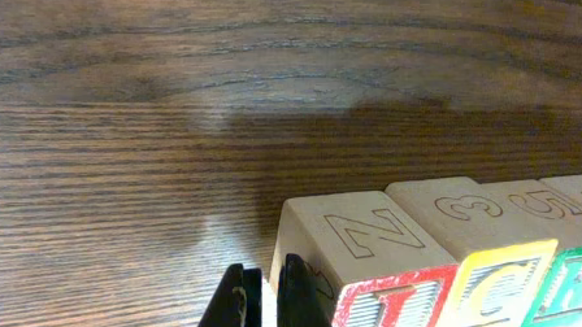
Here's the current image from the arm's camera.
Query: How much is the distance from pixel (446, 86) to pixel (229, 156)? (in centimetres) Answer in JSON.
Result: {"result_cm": 5.9}
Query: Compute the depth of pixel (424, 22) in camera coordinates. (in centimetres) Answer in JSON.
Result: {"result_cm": 9.9}
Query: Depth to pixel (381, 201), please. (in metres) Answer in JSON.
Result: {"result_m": 0.112}
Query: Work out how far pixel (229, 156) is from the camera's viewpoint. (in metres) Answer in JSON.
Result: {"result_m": 0.096}
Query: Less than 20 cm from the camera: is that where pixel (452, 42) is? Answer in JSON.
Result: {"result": true}
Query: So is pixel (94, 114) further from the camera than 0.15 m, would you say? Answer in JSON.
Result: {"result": false}
